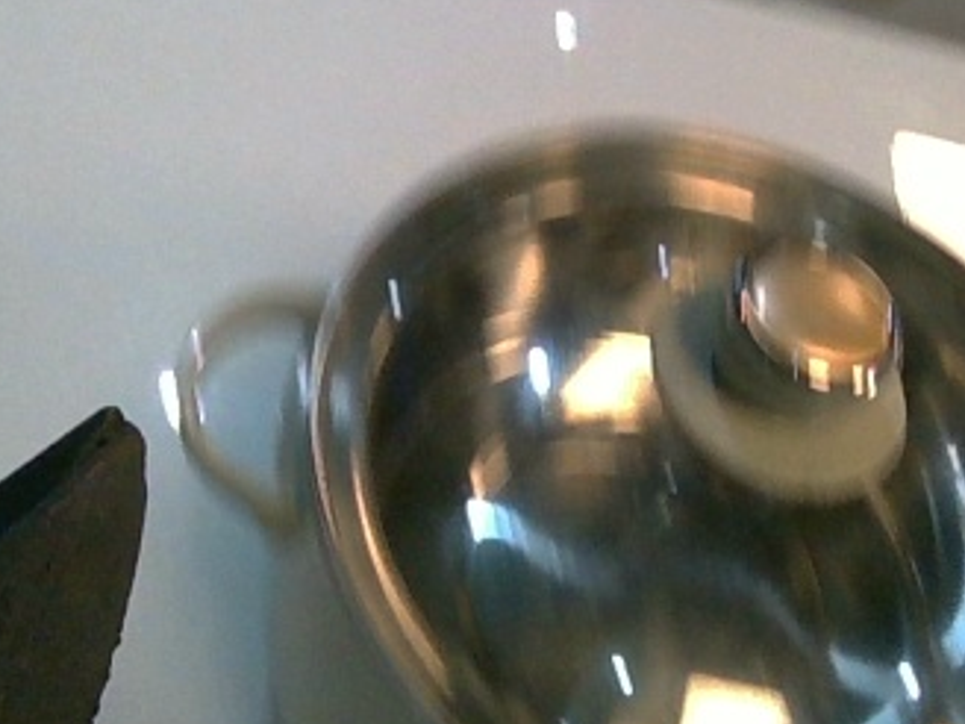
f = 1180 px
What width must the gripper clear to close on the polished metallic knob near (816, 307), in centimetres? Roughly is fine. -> It's about 4 centimetres across.
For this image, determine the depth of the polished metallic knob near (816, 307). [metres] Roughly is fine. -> Maybe 0.29 metres.
